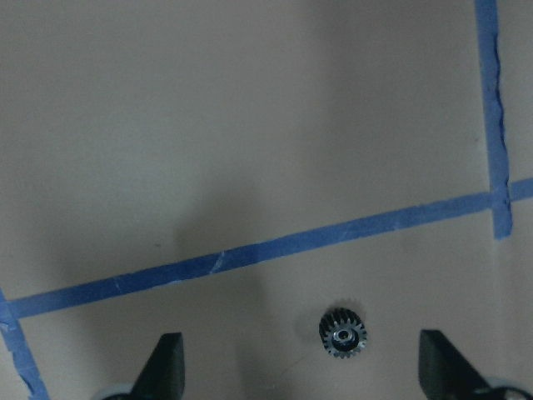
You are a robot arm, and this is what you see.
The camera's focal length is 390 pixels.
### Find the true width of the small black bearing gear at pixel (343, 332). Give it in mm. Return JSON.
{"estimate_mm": 21}

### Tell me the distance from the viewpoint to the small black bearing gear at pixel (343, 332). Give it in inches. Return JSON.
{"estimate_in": 7.5}

